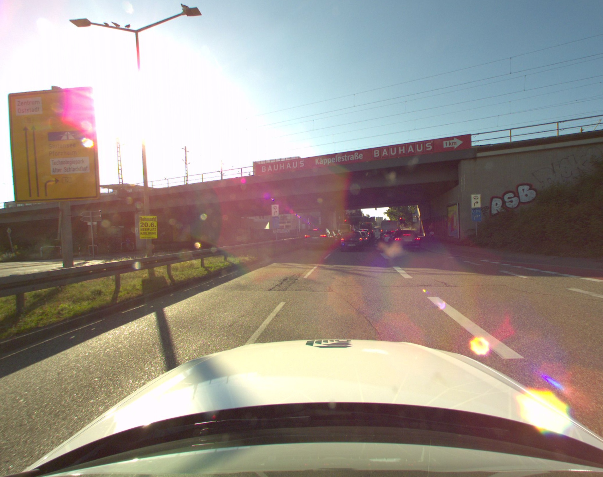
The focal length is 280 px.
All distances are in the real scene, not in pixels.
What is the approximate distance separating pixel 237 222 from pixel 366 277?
165 ft

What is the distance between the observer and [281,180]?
82.5 ft

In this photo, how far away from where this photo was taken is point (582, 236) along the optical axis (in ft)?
35.4

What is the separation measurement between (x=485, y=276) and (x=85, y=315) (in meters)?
9.74

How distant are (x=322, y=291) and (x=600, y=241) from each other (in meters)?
12.1

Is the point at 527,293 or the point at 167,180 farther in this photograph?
the point at 167,180

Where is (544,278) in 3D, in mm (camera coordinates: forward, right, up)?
(7060, 6694, -1096)

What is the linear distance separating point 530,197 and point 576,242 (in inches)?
296

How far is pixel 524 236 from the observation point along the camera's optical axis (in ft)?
43.4

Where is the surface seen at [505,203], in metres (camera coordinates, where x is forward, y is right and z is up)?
(17.71, 13.92, 2.34)

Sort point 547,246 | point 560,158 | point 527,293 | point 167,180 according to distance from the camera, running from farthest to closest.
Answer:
point 167,180
point 560,158
point 547,246
point 527,293

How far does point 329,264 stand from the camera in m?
12.1

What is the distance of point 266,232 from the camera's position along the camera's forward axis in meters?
70.4

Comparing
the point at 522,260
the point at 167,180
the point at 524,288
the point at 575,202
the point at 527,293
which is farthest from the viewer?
the point at 167,180

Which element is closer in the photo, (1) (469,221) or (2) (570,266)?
(2) (570,266)

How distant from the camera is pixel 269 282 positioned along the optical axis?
329 inches

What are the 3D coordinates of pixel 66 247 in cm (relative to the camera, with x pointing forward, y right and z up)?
(3212, -2510, -94)

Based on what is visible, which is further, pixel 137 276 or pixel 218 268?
pixel 218 268

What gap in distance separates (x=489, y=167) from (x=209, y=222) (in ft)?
135

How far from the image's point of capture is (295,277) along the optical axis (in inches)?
355

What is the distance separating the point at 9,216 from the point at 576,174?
7349cm

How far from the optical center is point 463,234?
63.4 ft

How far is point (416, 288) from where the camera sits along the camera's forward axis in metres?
6.91
